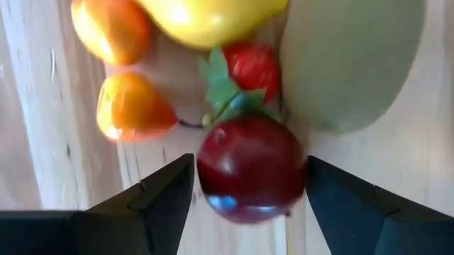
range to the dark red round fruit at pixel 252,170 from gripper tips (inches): 1.1
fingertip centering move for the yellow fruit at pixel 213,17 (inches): left 0.6 / up 2.6
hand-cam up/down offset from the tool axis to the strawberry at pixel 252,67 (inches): up 1.9
